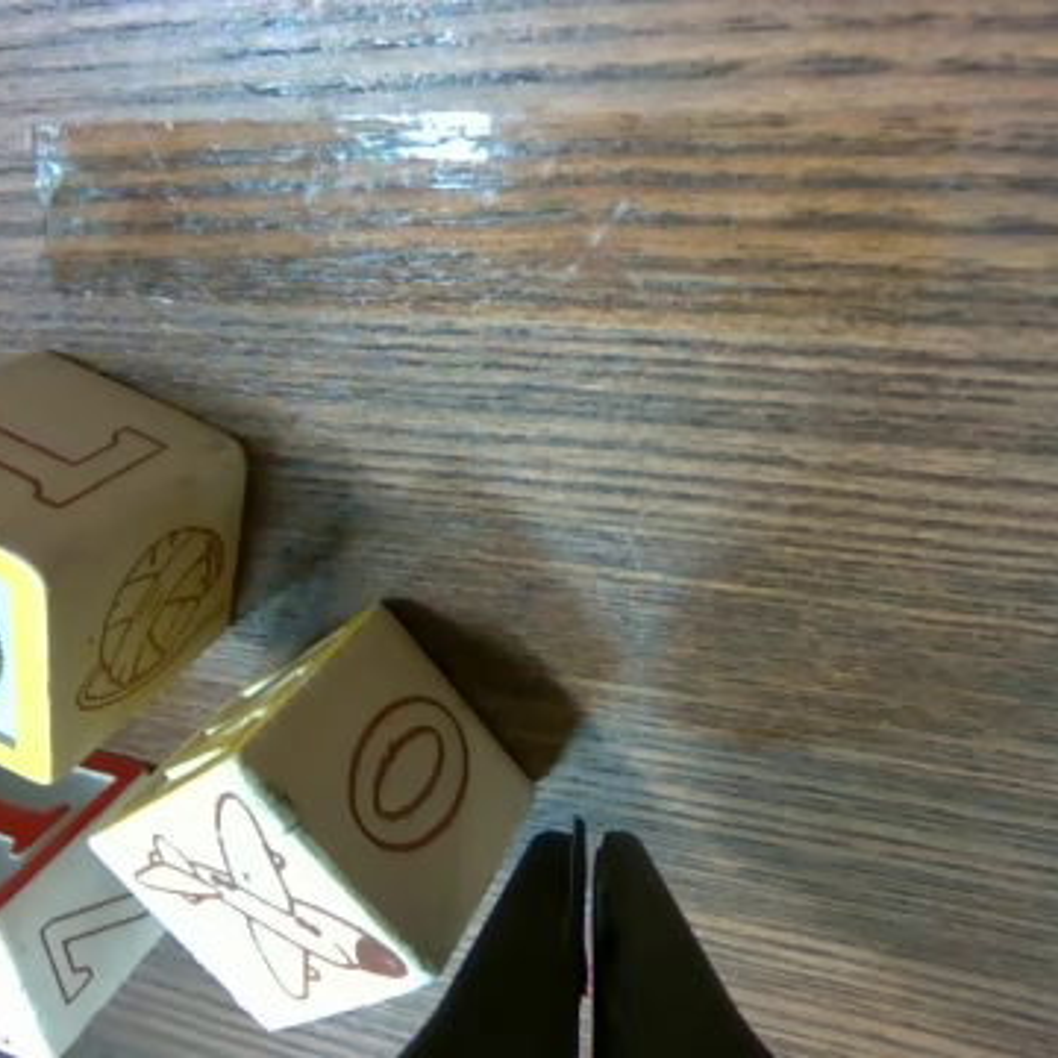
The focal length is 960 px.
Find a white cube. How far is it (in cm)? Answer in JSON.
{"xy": [307, 847], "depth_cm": 8.9}
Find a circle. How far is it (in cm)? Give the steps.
Pixel: (409, 765)
Endpoints: (409, 697), (409, 850)
Size in pixels = 850 − 697 = 153 px
True size ≈ 1.6 cm
Depth = focal length × true size ÷ size in pixels = 960 × 1.6 ÷ 153 = 10.0 cm
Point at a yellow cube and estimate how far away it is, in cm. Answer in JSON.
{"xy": [19, 504], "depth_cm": 8.8}
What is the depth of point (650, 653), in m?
0.103
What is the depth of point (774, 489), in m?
0.091
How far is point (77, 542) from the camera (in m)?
0.087
